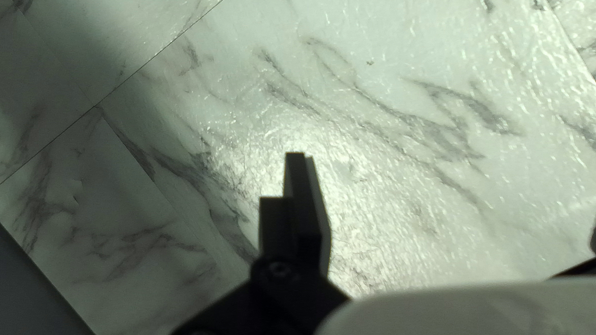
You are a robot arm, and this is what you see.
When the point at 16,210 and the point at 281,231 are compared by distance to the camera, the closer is the point at 281,231.
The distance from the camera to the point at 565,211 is 38.6 cm.
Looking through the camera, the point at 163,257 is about 43.9 cm away.
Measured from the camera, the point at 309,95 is 38.0 cm away.
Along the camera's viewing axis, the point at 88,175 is 42.3 cm out.
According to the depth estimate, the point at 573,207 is 38.4 cm from the camera.
